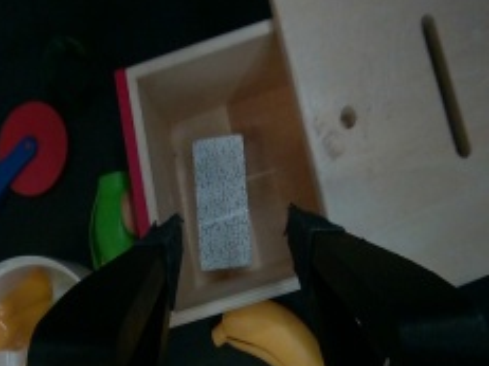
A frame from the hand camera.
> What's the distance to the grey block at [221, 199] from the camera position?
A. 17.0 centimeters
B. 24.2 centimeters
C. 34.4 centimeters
B.
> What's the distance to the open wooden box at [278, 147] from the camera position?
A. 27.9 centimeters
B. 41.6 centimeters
A.
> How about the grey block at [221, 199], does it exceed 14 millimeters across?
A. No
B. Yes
B.
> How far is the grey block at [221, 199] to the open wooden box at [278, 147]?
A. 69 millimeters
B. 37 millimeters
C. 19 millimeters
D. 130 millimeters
A.
